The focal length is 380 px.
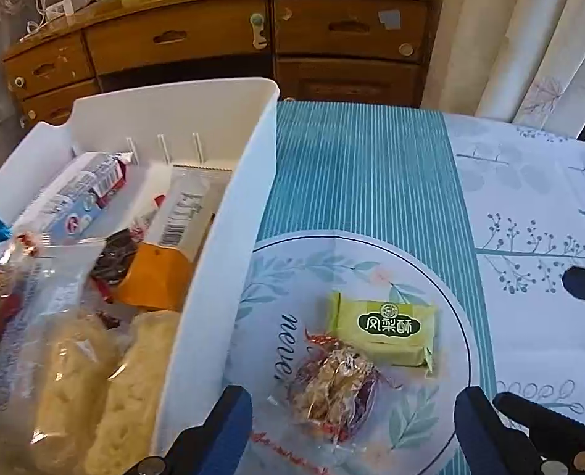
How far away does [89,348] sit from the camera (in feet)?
0.540

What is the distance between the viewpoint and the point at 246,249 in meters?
0.260

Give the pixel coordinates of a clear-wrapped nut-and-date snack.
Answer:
[336,391]

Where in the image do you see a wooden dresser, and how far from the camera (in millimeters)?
[228, 39], 787 millimeters

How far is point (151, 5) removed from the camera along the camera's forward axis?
723mm

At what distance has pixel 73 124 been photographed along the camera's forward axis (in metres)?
0.343

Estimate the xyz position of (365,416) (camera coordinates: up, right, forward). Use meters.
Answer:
(-0.099, 0.039, 0.192)

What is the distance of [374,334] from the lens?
0.220 m

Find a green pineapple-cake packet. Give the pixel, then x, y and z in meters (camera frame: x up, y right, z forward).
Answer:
(384, 329), at (-0.055, 0.056, 0.222)

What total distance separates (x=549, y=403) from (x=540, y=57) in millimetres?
355

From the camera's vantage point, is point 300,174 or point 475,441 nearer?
point 475,441

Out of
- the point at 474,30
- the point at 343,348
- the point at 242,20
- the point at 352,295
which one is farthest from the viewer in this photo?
the point at 242,20

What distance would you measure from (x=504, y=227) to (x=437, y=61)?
0.507 meters

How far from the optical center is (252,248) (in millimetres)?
281

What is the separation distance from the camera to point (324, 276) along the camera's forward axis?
0.883 feet

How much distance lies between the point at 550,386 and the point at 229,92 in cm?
33.4

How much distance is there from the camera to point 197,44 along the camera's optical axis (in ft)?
2.628

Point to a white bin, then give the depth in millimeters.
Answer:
[221, 224], 192 millimeters

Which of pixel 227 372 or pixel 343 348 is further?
pixel 227 372

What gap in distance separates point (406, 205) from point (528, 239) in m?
0.111

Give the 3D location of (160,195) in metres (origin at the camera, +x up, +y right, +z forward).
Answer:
(0.039, -0.116, 0.320)
